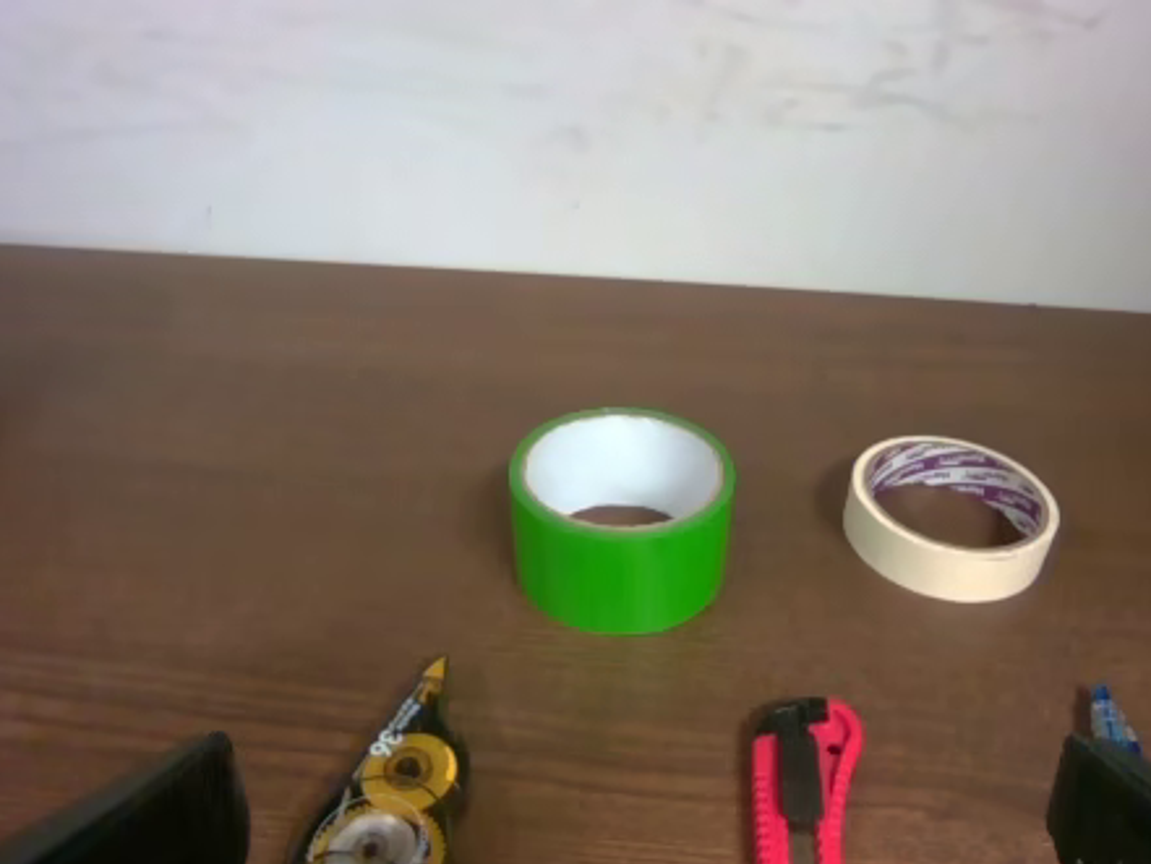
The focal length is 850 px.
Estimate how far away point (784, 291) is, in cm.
61.3
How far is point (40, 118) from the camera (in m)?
0.57
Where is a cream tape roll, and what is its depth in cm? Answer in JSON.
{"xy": [956, 572], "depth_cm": 34.8}
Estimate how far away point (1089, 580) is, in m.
0.37
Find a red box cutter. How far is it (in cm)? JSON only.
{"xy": [805, 747], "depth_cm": 28.0}
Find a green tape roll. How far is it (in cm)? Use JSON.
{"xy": [619, 578], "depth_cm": 31.4}
